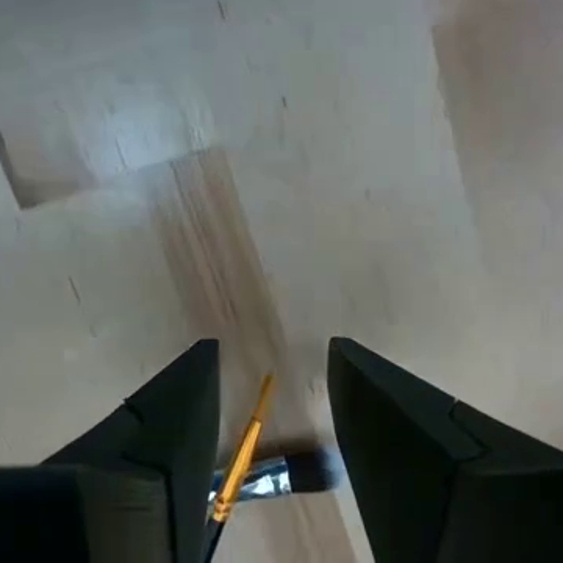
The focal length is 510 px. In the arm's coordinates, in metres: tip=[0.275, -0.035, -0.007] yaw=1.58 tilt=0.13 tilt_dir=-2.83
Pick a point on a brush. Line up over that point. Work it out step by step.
Brush: at (243, 448)
Going straight down, the gripper lands at: (284, 355)
Error right in the picture ≈ -0.009 m
Error up in the picture ≈ -0.021 m
Picture right, in the arm's axes = (cos(yaw), sin(yaw)) = (cos(1.58), sin(1.58)) = (-0.009, 1.000)
Picture up, in the arm's axes = (-sin(yaw), cos(yaw)) = (-1.000, -0.009)
Move = error right · picture right + error up · picture up = -0.009 · (-0.009, 1.000) + (-0.021) · (-1.000, -0.009) = (0.021, -0.009) m
Target = tip + move = (0.275, -0.035) + (0.021, -0.009) = (0.296, -0.044) m
Distance to move = √(0.021² + (-0.009)²) = 0.023 m
Lined up already (within 0.02 m)? 0.023 ≥ 0.02, so no
